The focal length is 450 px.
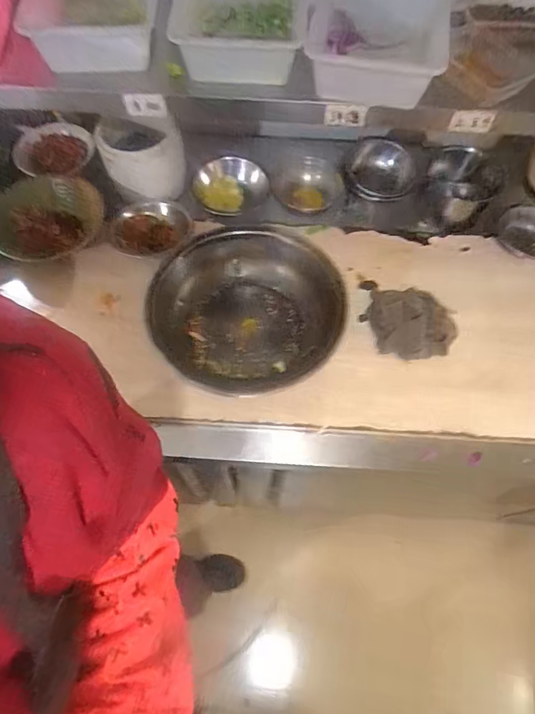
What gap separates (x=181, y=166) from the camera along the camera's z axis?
3.206 ft

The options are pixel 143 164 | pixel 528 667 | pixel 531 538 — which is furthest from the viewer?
pixel 531 538

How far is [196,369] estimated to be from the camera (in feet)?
2.629

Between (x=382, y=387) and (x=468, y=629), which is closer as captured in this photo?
(x=382, y=387)

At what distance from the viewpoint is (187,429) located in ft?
2.535

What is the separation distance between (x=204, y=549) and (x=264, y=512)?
25.2cm

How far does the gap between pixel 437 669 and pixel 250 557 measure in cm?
62.0

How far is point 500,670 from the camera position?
1243 mm

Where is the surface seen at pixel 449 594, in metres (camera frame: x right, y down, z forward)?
(0.553, 0.721, 1.362)

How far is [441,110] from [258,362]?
0.519 metres

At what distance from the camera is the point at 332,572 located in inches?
56.39

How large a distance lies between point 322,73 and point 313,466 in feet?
2.070

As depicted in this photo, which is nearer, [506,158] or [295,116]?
[295,116]

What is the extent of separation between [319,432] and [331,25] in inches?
30.21

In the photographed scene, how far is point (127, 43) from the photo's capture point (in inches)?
29.25

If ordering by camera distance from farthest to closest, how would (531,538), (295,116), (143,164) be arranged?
(531,538)
(143,164)
(295,116)

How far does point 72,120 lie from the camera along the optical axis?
40.81 inches

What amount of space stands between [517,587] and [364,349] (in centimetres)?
102.1

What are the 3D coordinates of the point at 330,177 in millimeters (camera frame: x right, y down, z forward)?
(144, -409, 1019)

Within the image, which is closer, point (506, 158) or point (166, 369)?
point (166, 369)

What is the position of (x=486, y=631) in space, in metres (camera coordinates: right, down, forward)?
(0.637, 0.796, 1.302)

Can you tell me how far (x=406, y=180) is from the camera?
101.5 centimetres

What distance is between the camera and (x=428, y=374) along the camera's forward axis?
0.826 m
